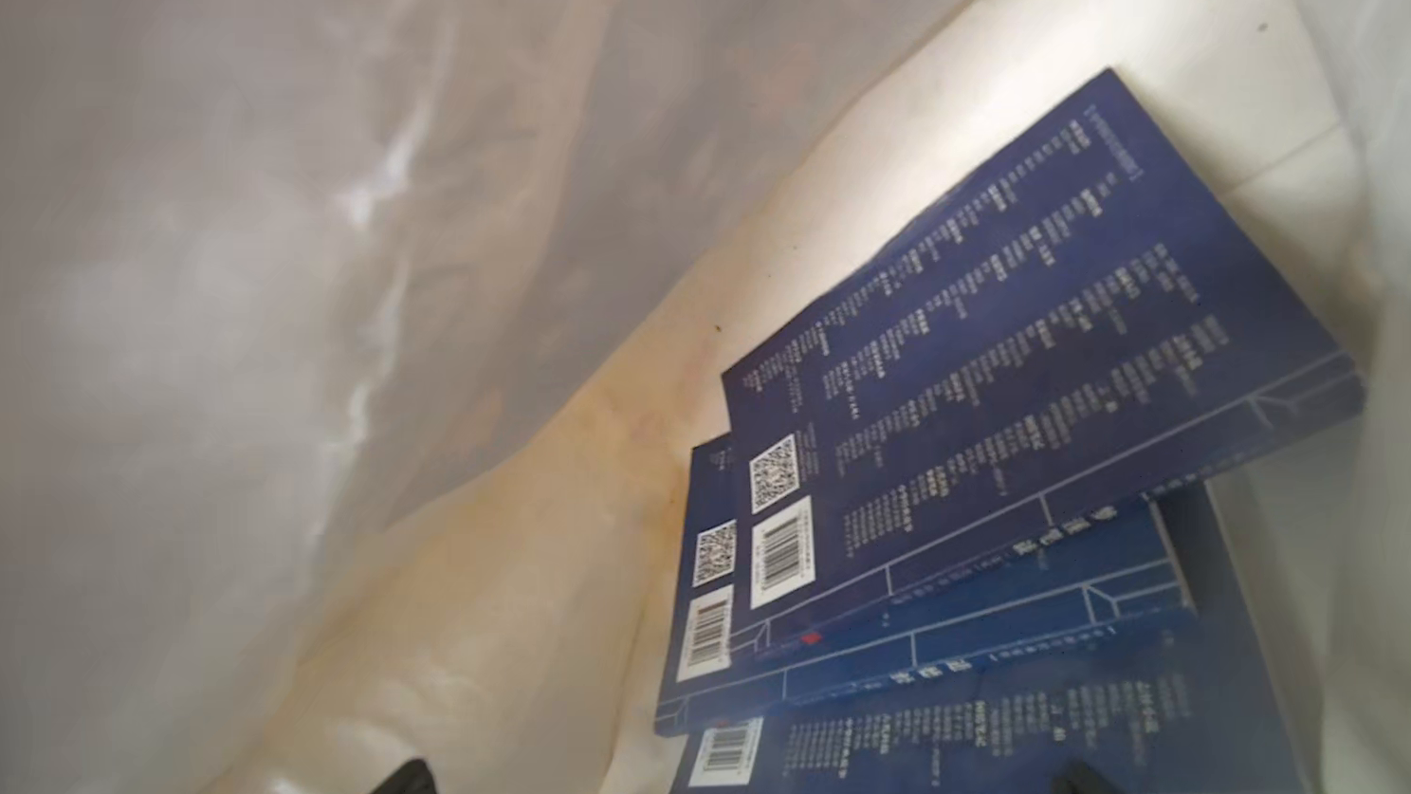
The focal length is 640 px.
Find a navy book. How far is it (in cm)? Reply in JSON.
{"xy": [1068, 595], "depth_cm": 16.3}
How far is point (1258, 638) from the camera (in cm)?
13.6
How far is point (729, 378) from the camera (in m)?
0.298
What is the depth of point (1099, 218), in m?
0.192
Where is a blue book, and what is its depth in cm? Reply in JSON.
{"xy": [1068, 350], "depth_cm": 18.3}
